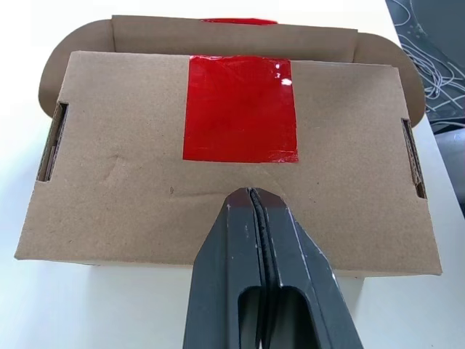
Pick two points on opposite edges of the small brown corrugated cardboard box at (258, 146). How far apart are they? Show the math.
Real span ≈ 14.4 cm
Edge pixels: (48, 137), (416, 153)
Span in the image = sqrt((416 - 48)^2 + (153 - 137)^2) = 368 px
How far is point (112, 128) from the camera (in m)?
0.113
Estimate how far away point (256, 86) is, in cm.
11.9
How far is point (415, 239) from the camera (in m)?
0.102
